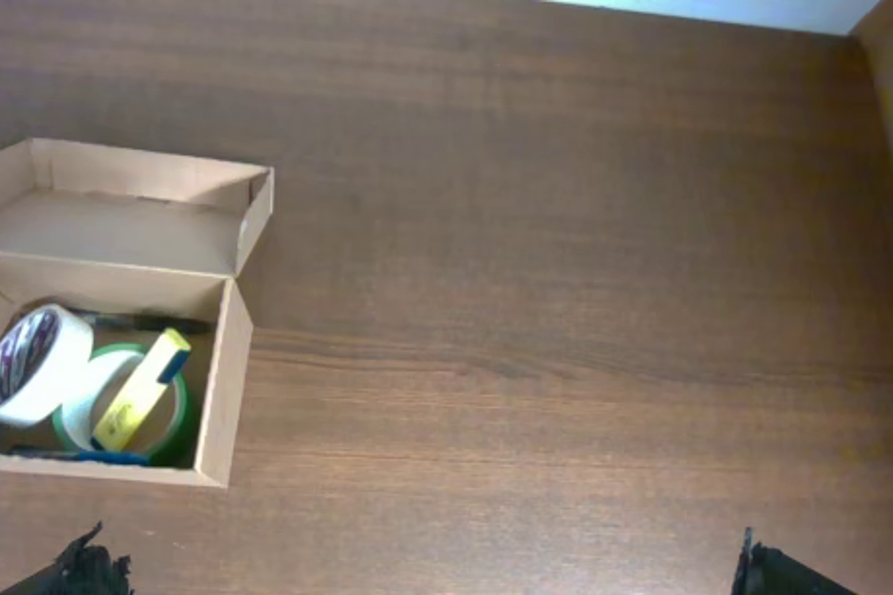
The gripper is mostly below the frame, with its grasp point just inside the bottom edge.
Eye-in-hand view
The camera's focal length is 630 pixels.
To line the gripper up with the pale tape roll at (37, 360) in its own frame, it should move 10 in left and 4 in down.
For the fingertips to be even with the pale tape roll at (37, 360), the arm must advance 12 in.
